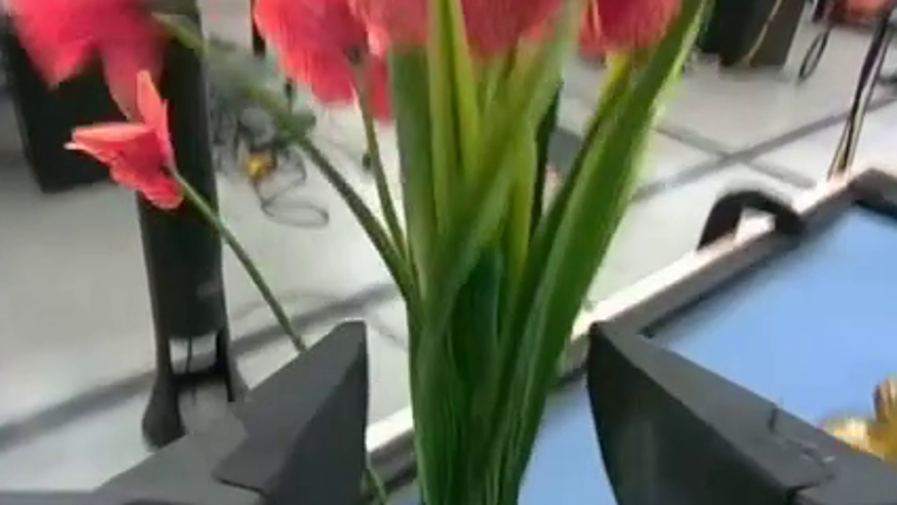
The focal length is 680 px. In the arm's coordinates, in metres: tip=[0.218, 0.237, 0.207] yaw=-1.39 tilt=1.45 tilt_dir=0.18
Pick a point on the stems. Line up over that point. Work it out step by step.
Stems: at (474, 268)
Where the gripper would land: (482, 350)
Gap right in the picture ≈ -0.002 m
Gap up in the picture ≈ 0.004 m
Picture right, in the arm's axes = (cos(yaw), sin(yaw)) = (cos(-1.39), sin(-1.39)) = (0.180, -0.984)
Picture up, in the arm's axes = (-sin(yaw), cos(yaw)) = (0.984, 0.180)
Move = gap right · picture right + gap up · picture up = -0.002 · (0.180, -0.984) + 0.004 · (0.984, 0.180) = (0.004, 0.003) m
Target = tip + move = (0.218, 0.237) + (0.004, 0.003) = (0.222, 0.240) m
Length of the move = √(0.004² + 0.003²) = 0.005 m
Lined up to begin with (within 0.02 m)? 0.005 < 0.02, so yes
